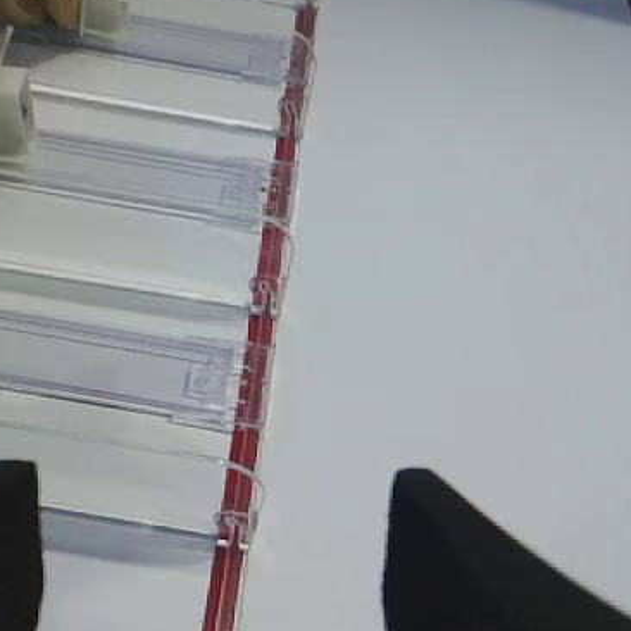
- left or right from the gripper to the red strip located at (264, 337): right
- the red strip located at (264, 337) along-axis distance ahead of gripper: 22.3 cm
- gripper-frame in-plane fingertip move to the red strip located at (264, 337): 1.8 cm right, then 6.3 cm down
